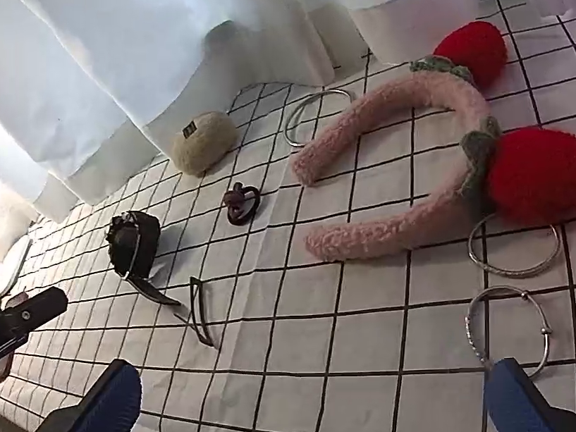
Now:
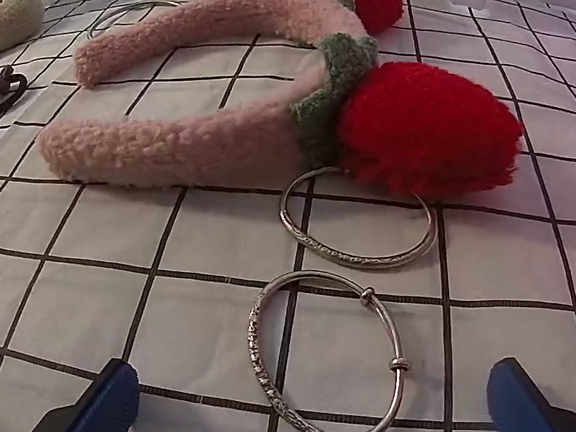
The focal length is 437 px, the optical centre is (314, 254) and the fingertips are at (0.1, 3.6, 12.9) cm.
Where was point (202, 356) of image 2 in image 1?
[443, 349]
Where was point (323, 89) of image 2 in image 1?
[471, 172]
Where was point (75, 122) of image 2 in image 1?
[324, 227]
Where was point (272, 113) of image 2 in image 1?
[447, 198]
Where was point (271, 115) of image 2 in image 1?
[447, 200]
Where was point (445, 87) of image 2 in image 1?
[543, 144]
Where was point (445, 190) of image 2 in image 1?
[559, 216]
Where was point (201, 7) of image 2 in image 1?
[366, 104]
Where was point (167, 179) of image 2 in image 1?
[396, 249]
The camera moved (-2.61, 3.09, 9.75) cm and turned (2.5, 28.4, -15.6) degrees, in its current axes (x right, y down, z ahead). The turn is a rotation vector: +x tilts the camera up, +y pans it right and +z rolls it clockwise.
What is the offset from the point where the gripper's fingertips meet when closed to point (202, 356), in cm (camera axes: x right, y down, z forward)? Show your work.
In image 1: (443, 349)
Lens distortion: too large to triangulate
Depth ~ 11.7 cm
Right of the camera ~ -3.1 cm
Down from the camera ~ 2.9 cm
From the fingertips = (right, down, depth) - fingertips = (-3.1, 2.9, 11.7) - (0.1, 3.6, 12.9) = (-3.2, -0.7, -1.2) cm
Between the fingers? maybe
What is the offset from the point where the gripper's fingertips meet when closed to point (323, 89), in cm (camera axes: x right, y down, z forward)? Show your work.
In image 1: (471, 172)
Lens distortion: small
With the camera's turn undone = (471, 172) rotated by (-2.5, -28.4, 15.6) degrees = (263, 209)
Disparity in y = 209 - 89 = 120 px
Pixels from centre = 209 - 254 = -45 px
Depth = (focal length * move down - pixels from centre * move ahead) / disparity = (437 * 3.09 - (-45) * 9.75) / 120 = (1350.33 - (-438.75)) / 120 = 1789.08 / 120 = 14.9 cm
Right of the camera ~ 0.3 cm
Down from the camera ~ -5.9 cm
From the fingertips = (right, down, depth) - fingertips = (0.3, -5.9, 14.9) - (0.1, 3.6, 12.9) = (0.2, -9.5, 2.0) cm
Between the fingers? no
